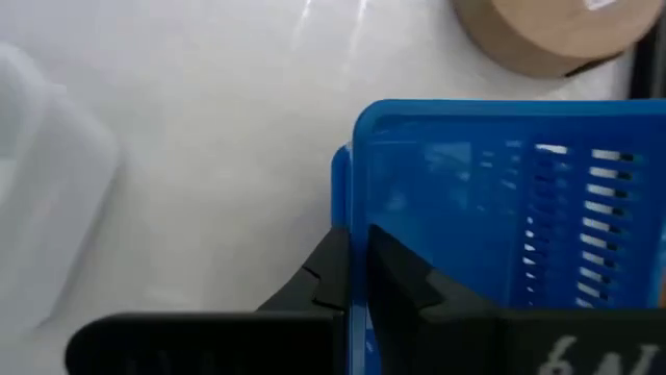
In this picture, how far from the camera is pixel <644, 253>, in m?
The depth is 0.129 metres.
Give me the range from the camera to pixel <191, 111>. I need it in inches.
8.6 inches or so.
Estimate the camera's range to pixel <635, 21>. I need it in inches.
The camera is 8.8 inches from pixel <635, 21>.
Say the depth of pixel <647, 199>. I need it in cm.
Roughly 12.8 centimetres from the viewpoint.
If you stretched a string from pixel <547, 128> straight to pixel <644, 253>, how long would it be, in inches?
Roughly 2.5 inches.
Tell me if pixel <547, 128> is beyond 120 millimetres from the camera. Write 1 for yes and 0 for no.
1
